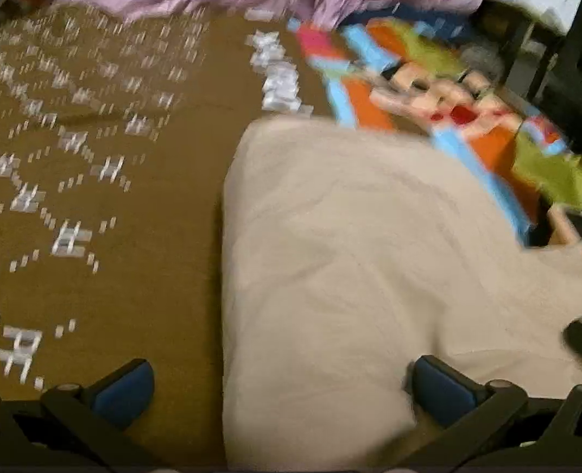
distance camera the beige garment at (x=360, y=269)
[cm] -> 18.1
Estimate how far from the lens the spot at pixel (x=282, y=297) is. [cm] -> 16.6
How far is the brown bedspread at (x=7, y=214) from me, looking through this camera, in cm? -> 26.0
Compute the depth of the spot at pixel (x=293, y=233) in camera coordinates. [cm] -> 19.3
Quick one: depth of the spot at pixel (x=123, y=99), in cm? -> 46.3
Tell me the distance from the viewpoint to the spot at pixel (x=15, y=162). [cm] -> 31.4
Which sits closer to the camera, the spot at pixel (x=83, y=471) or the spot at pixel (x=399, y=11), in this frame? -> spot at pixel (x=83, y=471)
